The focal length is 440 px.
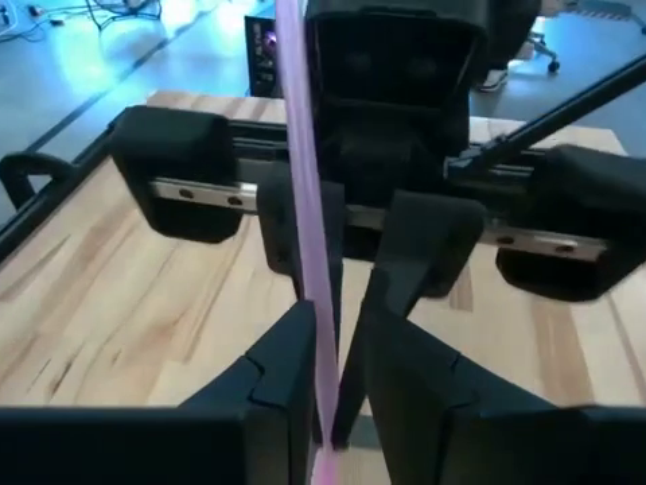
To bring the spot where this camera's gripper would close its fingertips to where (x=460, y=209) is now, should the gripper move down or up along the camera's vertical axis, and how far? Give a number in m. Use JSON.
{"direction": "up", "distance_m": 0.031}

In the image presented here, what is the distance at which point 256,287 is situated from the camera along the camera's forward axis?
0.449 metres

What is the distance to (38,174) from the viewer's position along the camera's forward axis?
557 millimetres

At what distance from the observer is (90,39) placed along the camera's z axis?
3588 mm

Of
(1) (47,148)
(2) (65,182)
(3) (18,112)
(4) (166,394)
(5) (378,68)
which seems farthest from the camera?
(3) (18,112)

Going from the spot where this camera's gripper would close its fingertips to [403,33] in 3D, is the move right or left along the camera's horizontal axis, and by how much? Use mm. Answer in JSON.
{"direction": "right", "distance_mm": 20}

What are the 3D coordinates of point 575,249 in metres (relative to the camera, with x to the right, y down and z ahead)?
(0.085, 0.003, 0.151)

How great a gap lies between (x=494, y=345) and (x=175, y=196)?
0.337 m

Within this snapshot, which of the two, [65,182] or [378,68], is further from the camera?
[65,182]

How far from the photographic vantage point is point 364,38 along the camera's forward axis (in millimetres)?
135

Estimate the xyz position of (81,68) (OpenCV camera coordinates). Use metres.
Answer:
(-1.798, -1.296, 3.141)

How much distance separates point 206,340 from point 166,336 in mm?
39

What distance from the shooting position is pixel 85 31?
12.232 feet

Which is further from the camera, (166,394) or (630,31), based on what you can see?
(630,31)

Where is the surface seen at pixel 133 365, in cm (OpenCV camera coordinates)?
(-16.8, 10.9, 37.5)

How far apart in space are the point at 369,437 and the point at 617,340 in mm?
254

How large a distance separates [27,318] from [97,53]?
3.661 meters

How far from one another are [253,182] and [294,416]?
0.117 metres

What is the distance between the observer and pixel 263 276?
0.460 meters

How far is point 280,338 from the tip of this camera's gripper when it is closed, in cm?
3.1

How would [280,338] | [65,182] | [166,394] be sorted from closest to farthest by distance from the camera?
[280,338], [166,394], [65,182]

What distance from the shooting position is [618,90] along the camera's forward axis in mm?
477

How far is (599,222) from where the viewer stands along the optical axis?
14.7 centimetres

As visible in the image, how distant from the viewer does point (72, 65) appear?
3.181 meters

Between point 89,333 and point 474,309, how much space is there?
37.2cm

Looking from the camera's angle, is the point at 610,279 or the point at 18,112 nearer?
the point at 610,279

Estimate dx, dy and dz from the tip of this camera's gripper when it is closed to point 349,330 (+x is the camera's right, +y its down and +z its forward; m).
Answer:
(0.020, 0.063, 0.302)
